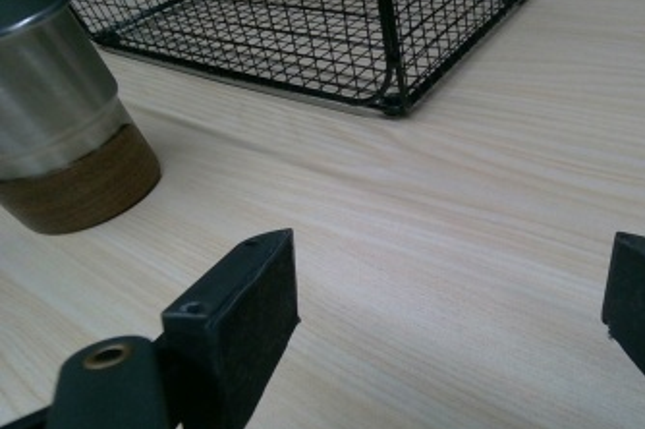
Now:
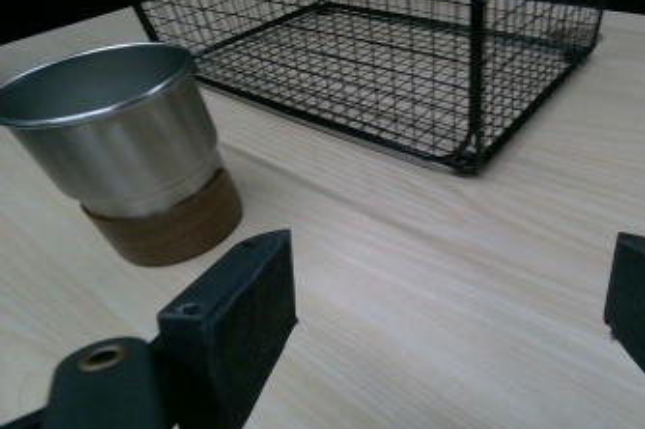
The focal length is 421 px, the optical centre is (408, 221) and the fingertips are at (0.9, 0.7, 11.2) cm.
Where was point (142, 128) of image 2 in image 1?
[12, 70]
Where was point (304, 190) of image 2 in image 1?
[227, 146]
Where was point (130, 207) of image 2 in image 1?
[19, 165]
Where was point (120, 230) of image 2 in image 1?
[13, 194]
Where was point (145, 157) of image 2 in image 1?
[24, 104]
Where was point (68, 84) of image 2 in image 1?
out of view
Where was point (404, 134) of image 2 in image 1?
[329, 84]
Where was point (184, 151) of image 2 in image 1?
[72, 99]
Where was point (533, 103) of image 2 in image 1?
[466, 43]
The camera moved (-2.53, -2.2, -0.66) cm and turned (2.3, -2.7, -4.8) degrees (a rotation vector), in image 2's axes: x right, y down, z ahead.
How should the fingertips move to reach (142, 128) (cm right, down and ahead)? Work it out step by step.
Same point in image 1: (12, 70)
Lens distortion: small
Without the rotation = (12, 70) rotated by (-2.3, 2.7, 4.8) degrees = (65, 65)
Parallax in x = 65 - 142 = -77 px
Pixels from centre = 65 - 408 = -343 px
Depth = (focal length * move right - pixels from centre * move ahead) / parallax = (421 * (-2.53) - (-343) * (-0.66)) / (-77) = (-1065.13 - 226.38) / (-77) = -1291.51 / (-77) = 16.8 cm
Right of the camera = (x - centre x) * depth / focal length = (142 - 408) * 16.8 / 421 = -10.6 cm
Down from the camera = (y - centre y) * depth / focal length = (128 - 221) * 16.8 / 421 = -3.7 cm
From the fingertips = (right, down, depth) - fingertips = (-10.6, -3.7, 16.8) - (0.9, 0.7, 11.2) = (-11.5, -4.4, 5.6) cm
Would the fingertips close on that exact spot? no
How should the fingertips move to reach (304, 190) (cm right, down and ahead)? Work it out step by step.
Same point in image 1: (227, 146)
Lens distortion: small
Without the rotation = (227, 146) rotated by (-2.3, 2.7, 4.8) degrees = (257, 151)
Parallax in x = 257 - 304 = -47 px
Pixels from centre = 257 - 408 = -151 px
Depth = (focal length * move right - pixels from centre * move ahead) / parallax = (421 * (-2.53) - (-151) * (-0.66)) / (-47) = (-1065.13 - 99.66) / (-47) = -1164.79 / (-47) = 24.8 cm
Right of the camera = (x - centre x) * depth / focal length = (304 - 408) * 24.8 / 421 = -6.1 cm
Down from the camera = (y - centre y) * depth / focal length = (190 - 221) * 24.8 / 421 = -1.8 cm
From the fingertips = (right, down, depth) - fingertips = (-6.1, -1.8, 24.8) - (0.9, 0.7, 11.2) = (-7.0, -2.5, 13.6) cm
Would the fingertips close on that exact spot? no
